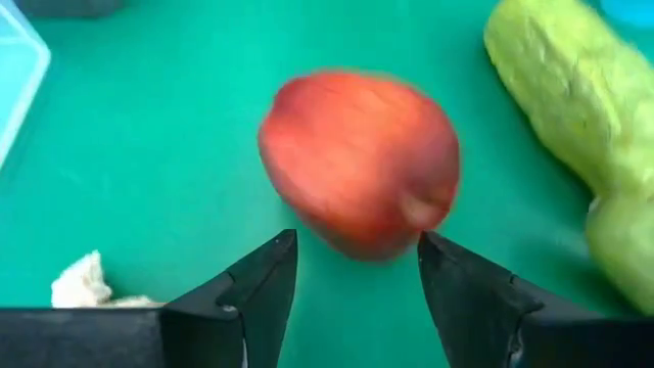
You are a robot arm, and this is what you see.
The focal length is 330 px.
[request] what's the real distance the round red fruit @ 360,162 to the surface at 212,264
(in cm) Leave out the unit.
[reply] 8.5
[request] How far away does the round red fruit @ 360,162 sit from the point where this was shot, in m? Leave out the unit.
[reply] 0.108
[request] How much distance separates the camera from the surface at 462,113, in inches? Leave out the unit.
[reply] 7.1
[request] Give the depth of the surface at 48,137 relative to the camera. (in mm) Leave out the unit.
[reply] 175
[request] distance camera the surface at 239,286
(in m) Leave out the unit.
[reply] 0.065
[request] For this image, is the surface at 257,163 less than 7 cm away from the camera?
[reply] No
